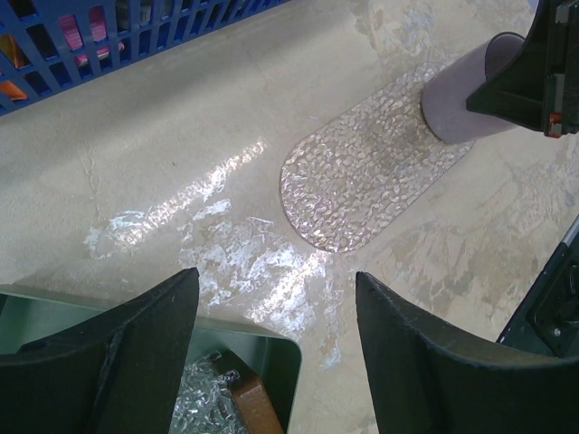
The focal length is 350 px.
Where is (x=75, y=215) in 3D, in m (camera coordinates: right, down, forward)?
(-0.160, -0.003, 0.254)

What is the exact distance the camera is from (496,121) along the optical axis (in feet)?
1.08

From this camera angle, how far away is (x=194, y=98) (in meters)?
0.30

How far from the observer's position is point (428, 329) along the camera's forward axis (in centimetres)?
8.4

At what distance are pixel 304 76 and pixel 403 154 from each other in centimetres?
13.3

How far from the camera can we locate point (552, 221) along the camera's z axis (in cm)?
46.9

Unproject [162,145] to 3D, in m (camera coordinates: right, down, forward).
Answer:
(-0.107, -0.060, 0.284)

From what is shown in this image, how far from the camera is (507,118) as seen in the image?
29.7cm

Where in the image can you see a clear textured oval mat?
(362,181)

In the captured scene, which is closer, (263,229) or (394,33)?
(263,229)

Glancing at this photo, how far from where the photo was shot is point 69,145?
258 mm

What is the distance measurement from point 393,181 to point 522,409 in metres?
0.34

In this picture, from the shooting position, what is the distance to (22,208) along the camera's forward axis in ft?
0.79

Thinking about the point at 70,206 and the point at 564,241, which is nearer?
the point at 70,206

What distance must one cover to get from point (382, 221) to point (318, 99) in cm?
13.7

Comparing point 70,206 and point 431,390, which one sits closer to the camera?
point 431,390

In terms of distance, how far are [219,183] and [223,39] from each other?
0.13m

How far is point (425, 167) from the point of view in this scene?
39.0cm
